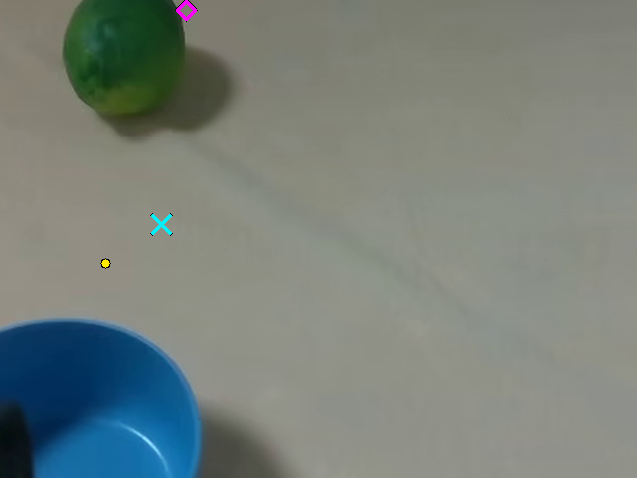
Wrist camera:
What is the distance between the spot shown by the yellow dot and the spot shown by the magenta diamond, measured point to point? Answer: 8.2 in
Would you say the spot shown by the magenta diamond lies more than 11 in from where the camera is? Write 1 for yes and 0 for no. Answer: 1
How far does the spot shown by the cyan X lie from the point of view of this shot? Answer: 19.9 in
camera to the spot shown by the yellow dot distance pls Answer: 19.2 in
